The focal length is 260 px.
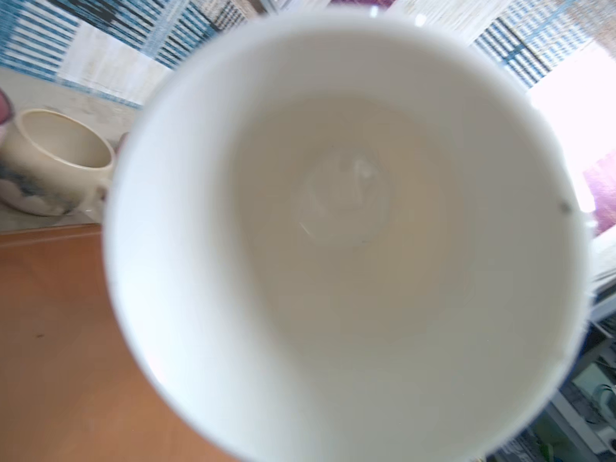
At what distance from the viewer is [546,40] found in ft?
1.739

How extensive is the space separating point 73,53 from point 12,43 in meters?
0.079

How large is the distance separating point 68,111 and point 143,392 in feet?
1.466

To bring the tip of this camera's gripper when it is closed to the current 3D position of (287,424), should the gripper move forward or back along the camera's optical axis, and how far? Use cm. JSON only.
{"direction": "back", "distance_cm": 2.7}

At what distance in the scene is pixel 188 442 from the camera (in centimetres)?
27.4

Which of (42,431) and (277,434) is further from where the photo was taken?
(42,431)

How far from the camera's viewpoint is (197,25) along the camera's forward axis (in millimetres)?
587

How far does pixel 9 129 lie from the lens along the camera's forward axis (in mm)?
249

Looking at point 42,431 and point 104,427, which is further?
point 104,427

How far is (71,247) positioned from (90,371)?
13.8cm

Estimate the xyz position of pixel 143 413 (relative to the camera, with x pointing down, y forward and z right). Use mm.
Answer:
(166, 260, -160)

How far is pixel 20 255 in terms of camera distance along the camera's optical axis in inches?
10.44

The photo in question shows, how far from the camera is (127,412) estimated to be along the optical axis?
252mm

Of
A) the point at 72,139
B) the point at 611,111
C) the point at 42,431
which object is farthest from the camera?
the point at 611,111

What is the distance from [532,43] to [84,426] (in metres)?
0.915

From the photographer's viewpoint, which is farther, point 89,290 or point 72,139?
point 72,139

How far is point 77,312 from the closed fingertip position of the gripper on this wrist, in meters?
0.296

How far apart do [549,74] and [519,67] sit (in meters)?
0.060

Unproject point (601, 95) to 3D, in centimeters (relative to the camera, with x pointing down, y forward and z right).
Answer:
(-26.3, 51.9, 61.4)

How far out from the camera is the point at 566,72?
52.9 cm

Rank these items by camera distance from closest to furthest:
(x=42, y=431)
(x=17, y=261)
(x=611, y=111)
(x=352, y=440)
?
(x=352, y=440) → (x=42, y=431) → (x=17, y=261) → (x=611, y=111)

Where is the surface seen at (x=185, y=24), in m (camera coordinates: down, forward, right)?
(-0.432, 0.570, -0.272)

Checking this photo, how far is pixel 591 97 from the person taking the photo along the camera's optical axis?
0.524m

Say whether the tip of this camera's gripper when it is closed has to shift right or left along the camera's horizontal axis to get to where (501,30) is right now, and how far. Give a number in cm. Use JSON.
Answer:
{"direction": "right", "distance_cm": 42.8}

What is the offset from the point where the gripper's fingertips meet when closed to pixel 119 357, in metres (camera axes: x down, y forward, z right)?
(0.074, 0.179, -0.195)

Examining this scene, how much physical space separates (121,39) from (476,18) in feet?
2.487

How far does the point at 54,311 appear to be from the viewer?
0.844 feet
